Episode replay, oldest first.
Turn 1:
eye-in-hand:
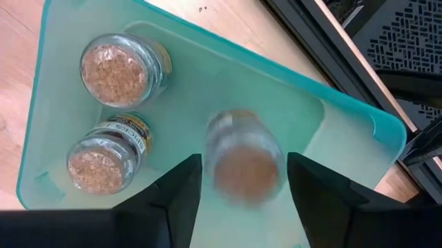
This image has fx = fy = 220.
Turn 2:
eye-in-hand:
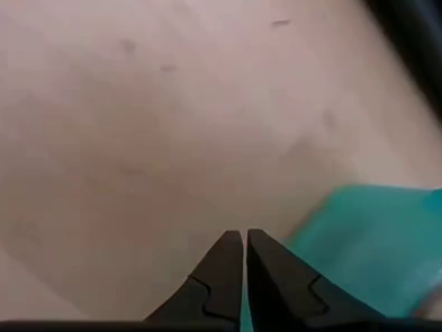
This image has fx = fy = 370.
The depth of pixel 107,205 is 128 millimeters.
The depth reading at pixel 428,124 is 157 millimeters.
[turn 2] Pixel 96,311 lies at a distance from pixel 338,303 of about 101 millimeters.
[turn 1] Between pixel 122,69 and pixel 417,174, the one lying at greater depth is pixel 417,174.
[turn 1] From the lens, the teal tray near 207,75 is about 165 millimeters away.
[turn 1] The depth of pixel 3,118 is 167 millimeters.
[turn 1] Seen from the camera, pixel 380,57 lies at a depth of 438 millimeters.
